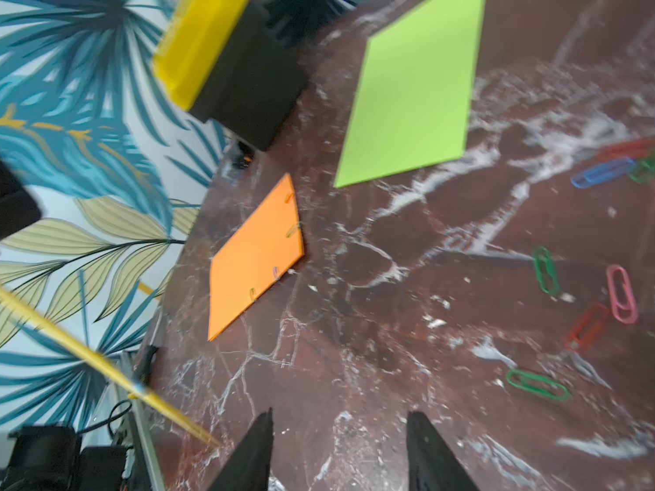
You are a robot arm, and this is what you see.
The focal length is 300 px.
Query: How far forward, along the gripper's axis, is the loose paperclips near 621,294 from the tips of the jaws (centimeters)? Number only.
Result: 6.8
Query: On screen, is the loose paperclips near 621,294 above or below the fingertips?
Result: above
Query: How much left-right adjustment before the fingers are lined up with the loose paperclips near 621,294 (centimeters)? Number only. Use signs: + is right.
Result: 14.6
